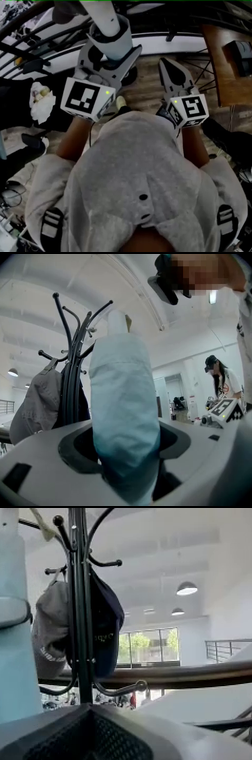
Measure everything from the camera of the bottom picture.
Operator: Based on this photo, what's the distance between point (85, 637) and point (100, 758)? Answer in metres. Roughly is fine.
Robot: Around 0.29 m, point to point.
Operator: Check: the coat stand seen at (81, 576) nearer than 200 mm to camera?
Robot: nope
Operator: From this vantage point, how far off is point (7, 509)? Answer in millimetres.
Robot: 142 mm from the camera.
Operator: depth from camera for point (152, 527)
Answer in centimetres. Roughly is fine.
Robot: Estimated at 310 cm.
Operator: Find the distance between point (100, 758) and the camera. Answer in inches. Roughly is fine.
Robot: 4 in from the camera.
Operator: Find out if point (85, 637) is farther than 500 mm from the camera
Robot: nope
